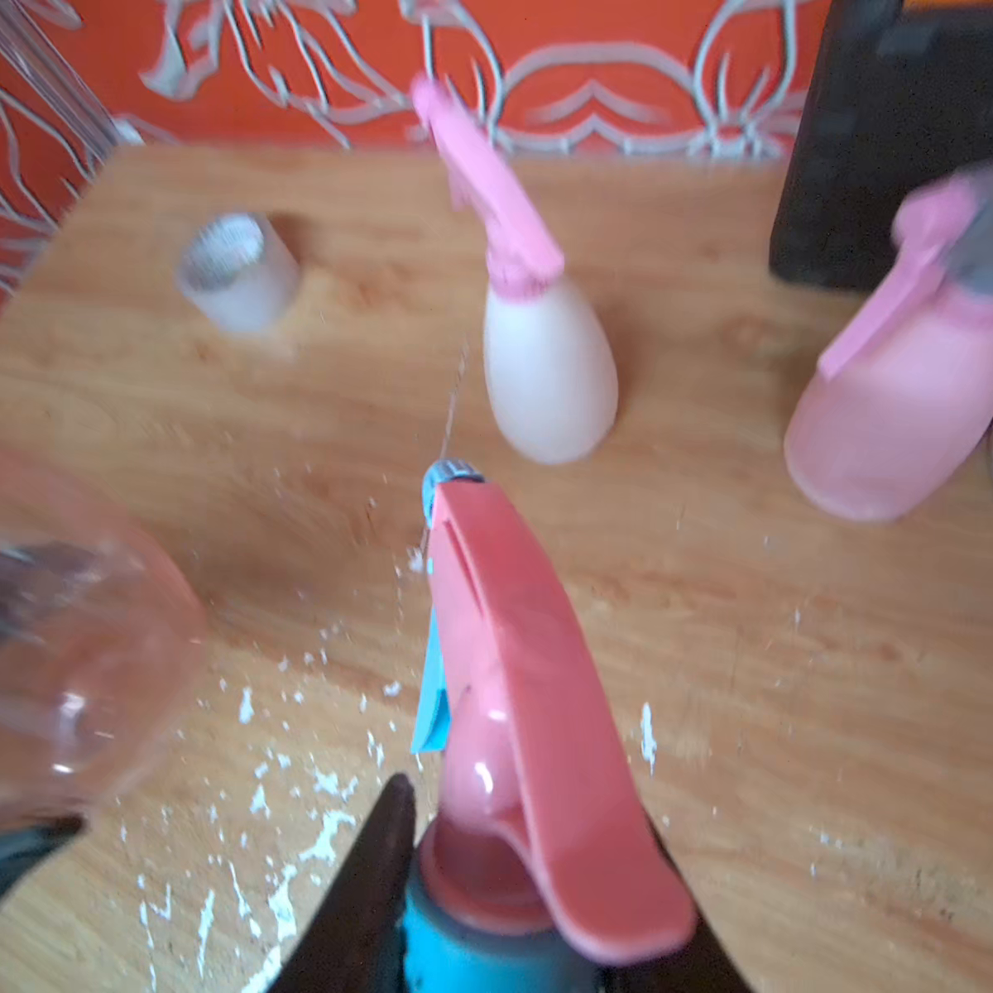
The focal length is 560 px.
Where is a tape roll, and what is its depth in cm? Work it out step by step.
Location: (251, 295)
Endpoints: (200, 231), (282, 313)
Apparent size = sqrt((282 - 200)^2 + (313 - 231)^2) = 116 px
True size ≈ 10.8 cm
Distance from the camera = focal length * true size / apparent size = 560 * 10.8 / 116 = 52.1 cm
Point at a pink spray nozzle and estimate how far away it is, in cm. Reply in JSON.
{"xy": [521, 250], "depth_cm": 23.0}
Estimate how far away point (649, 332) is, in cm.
40.8
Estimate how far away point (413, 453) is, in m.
0.411
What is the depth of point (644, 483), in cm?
36.4
